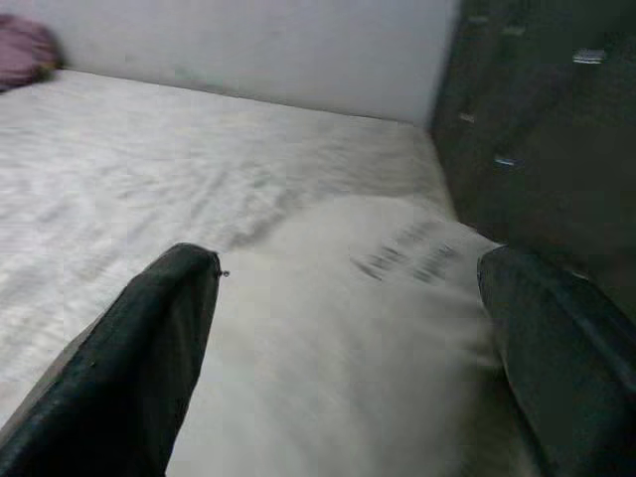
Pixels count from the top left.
How far does the pillow at pixel (338,327) lie from the point of view of this shot?
[A] 20.7 inches
[B] 12.5 inches
Answer: [B] 12.5 inches
Between the surface at (48,332) and the surface at (186,232), which is at greater depth?
[A] the surface at (48,332)
[B] the surface at (186,232)
Answer: [B] the surface at (186,232)
Compared with the surface at (207,263), is the surface at (402,337) closer to the camera?
[A] No
[B] Yes
Answer: [A] No
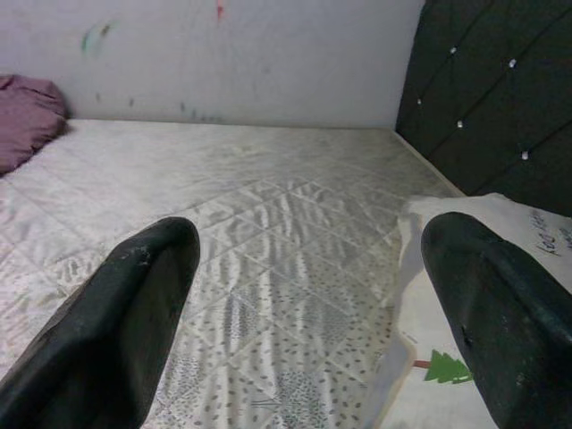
How far does the pillow at pixel (429,358) lie from the point of view of this shot?
[A] 15.4 inches
[B] 22.7 inches
[C] 33.5 inches
[D] 10.4 inches
Answer: [A] 15.4 inches
Between the surface at (379,318) and the surface at (457,273), which is at greater depth?
[A] the surface at (457,273)
[B] the surface at (379,318)
Answer: [B] the surface at (379,318)
Compared with the surface at (26,226), is the surface at (250,407) closer to the camera?
[A] No
[B] Yes
Answer: [B] Yes
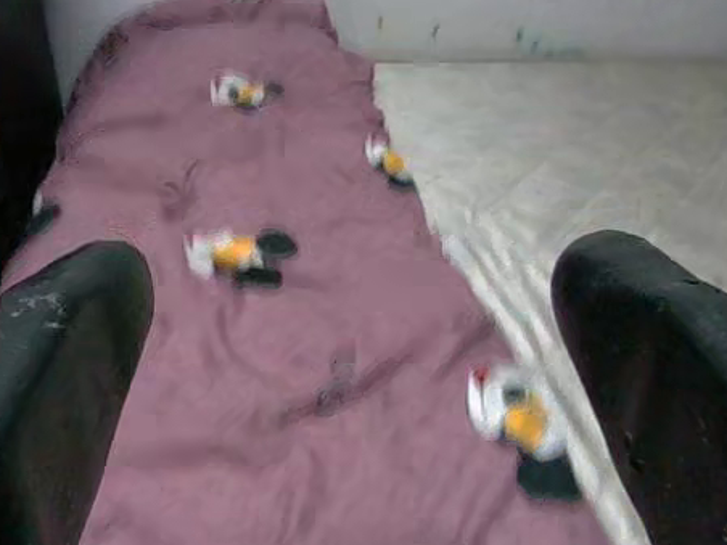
How far does the blanket at pixel (262,331) lie from the point of view of this shot?
[A] 217.8 inches
[B] 23.1 inches
[C] 103.1 inches
[D] 48.8 inches
Answer: [B] 23.1 inches
Between the surface at (44,311) and the surface at (171,258), which is at greater depth?
[A] the surface at (171,258)
[B] the surface at (44,311)
Answer: [A] the surface at (171,258)
Compared with the surface at (74,298), is the surface at (164,0) closer to the camera?
[A] No
[B] Yes
Answer: [A] No
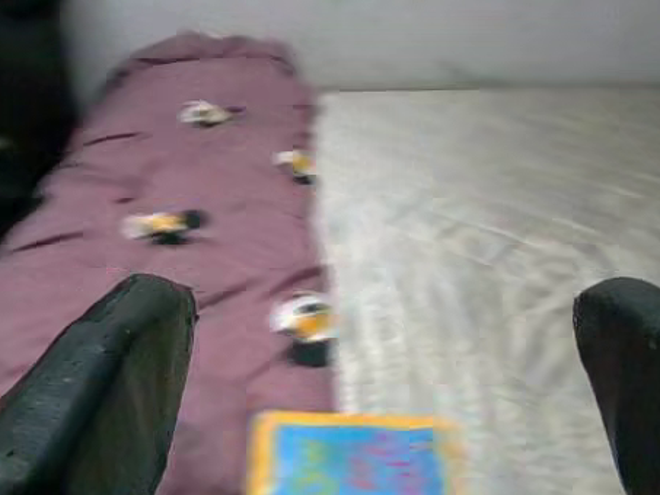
How far does the surface at (117,395) lie from the point of view of this shot?
[A] 7.0 inches
[B] 4.4 inches
[C] 11.4 inches
[D] 2.7 inches
Answer: [D] 2.7 inches
Between the surface at (248,152) and the surface at (140,262), which is at greater depth?
[A] the surface at (248,152)
[B] the surface at (140,262)
Answer: [A] the surface at (248,152)
Compared with the surface at (233,131), is the surface at (197,226) closer to the camera?
[A] Yes
[B] No
Answer: [A] Yes
